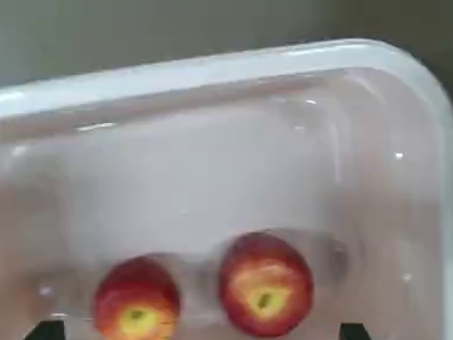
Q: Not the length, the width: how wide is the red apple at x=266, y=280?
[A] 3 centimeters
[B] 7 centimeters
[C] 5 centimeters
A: B
